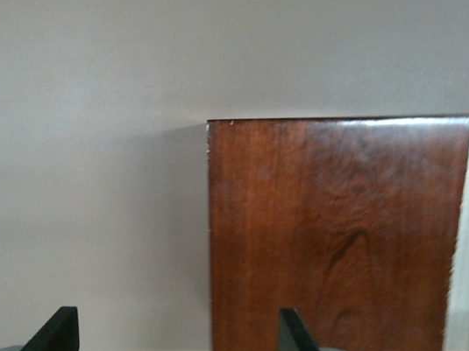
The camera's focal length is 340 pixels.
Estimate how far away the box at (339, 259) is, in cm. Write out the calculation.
Real size: about 25.3 cm
Opposite edges: (210, 262), (452, 258)
Size in the image = sqrt((452 - 210)^2 + (262 - 258)^2) = 242 px
Distance = focal length * real size / size in the image = 340 * 25.3 / 242 = 35.5 cm
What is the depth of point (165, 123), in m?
0.546
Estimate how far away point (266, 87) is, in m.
0.528
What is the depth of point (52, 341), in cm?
12.6
